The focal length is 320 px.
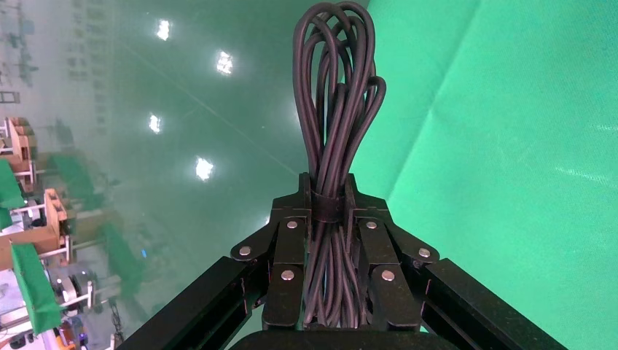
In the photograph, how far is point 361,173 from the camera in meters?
0.402

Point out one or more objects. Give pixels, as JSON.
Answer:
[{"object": "data cable", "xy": [334, 87]}]

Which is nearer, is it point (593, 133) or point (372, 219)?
point (372, 219)

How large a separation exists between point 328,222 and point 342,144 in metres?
0.037

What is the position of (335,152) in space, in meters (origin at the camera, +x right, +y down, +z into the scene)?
(0.012, -0.012, 0.145)

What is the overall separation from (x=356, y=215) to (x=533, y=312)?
28.6cm

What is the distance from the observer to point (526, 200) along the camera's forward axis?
0.290 m

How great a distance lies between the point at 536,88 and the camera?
268 mm

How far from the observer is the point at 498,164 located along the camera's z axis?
0.298 meters

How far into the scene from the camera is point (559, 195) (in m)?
0.273

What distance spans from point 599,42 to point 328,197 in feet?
0.831

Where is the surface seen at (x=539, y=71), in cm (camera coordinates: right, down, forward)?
(19.3, -9.0, 26.4)

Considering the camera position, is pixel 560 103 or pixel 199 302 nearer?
pixel 199 302

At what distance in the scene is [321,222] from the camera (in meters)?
0.151

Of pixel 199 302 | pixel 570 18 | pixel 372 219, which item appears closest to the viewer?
pixel 199 302

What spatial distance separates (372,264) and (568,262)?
28.0 cm

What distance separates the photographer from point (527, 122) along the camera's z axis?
0.277 m

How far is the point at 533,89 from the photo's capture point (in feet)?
0.883
